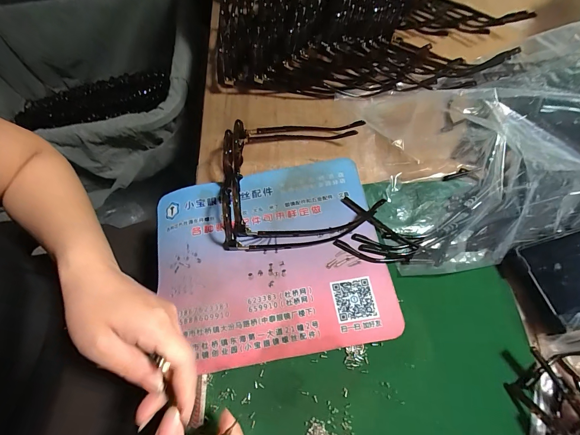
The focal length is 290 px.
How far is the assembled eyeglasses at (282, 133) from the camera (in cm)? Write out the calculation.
Edge pixels: (220, 200), (386, 200)
Physical span ≈ 18.4 cm
Span in the image = 386 - 220 = 166 px
Distance from the camera = focal length × physical span / span in the image = 290 × 18.4 / 166 = 32.1 cm
